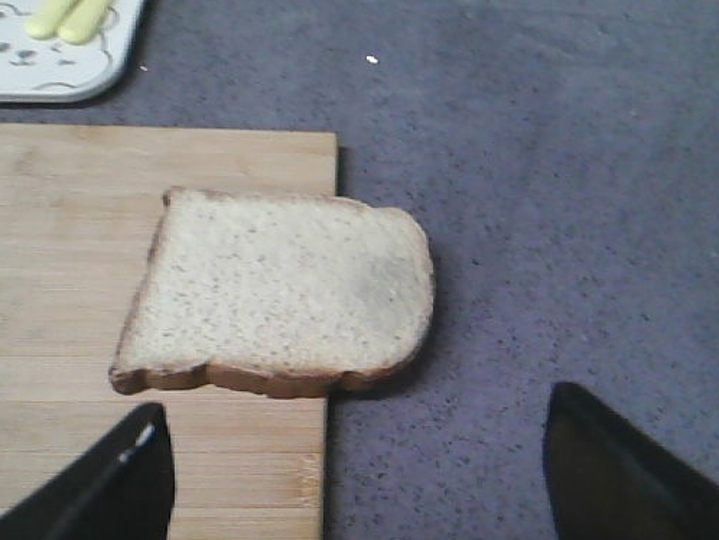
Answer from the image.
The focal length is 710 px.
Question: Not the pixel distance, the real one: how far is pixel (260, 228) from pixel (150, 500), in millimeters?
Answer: 256mm

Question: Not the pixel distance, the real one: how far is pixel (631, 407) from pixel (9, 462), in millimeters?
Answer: 274mm

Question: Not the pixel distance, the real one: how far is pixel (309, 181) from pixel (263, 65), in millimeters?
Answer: 125mm

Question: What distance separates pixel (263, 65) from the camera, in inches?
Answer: 18.6in

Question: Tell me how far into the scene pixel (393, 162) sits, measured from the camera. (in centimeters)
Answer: 42.4cm

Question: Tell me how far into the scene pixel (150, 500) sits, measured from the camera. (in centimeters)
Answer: 10.0cm

